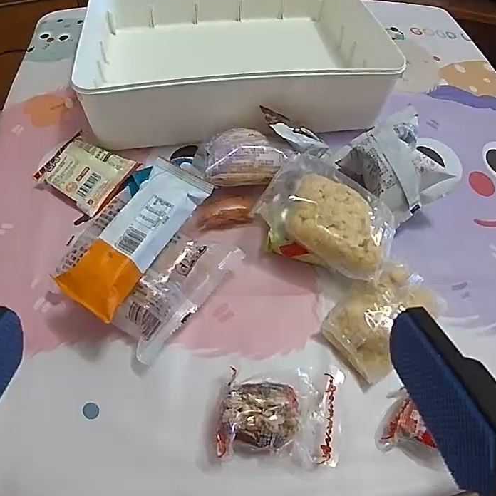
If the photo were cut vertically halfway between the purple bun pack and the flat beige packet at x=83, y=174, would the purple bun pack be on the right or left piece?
Right

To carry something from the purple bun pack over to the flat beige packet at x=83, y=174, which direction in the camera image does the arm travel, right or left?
Left

